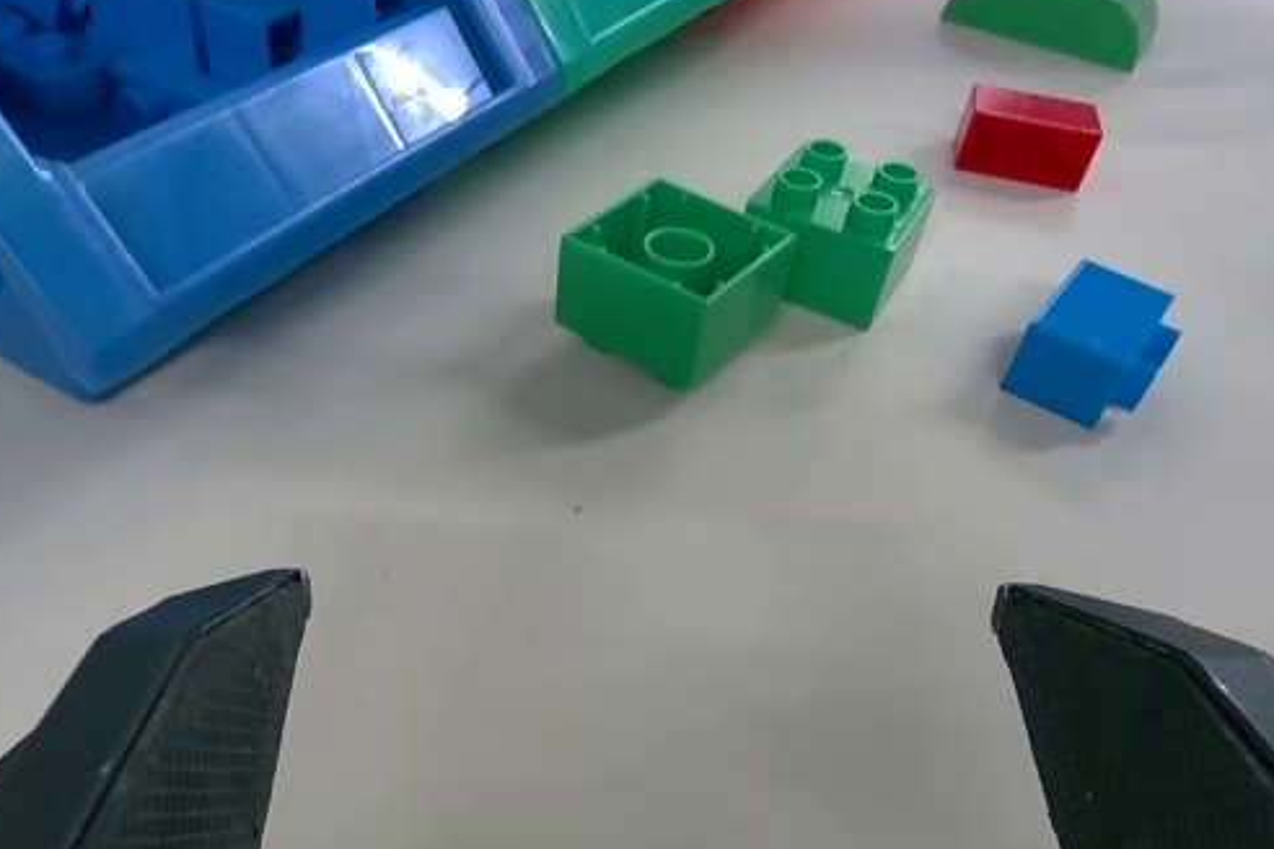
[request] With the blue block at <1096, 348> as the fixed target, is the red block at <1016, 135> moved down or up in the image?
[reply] down
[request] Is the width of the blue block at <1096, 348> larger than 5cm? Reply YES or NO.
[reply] NO
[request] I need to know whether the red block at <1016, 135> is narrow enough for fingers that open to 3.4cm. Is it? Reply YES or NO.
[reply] YES
